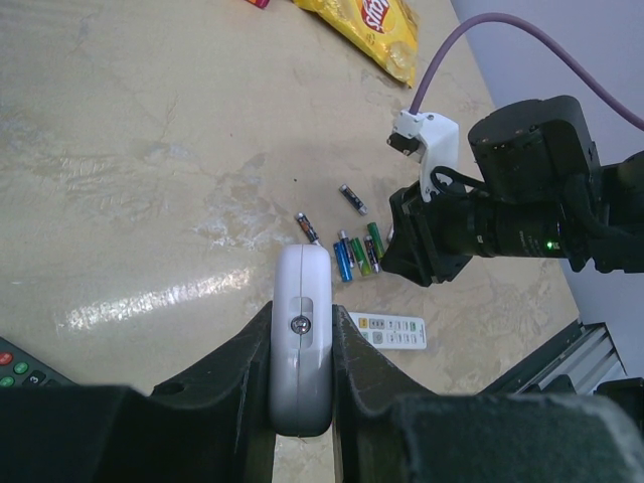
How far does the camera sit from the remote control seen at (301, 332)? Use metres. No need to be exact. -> 0.10 m.
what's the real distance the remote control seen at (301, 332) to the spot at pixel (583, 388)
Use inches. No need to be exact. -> 27 in.
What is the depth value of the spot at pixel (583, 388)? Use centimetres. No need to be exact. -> 61 cm.
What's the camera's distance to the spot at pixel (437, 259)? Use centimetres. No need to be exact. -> 36 cm.
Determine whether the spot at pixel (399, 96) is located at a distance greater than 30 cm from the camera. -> Yes.
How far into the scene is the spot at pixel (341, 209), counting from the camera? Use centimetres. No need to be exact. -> 45 cm.
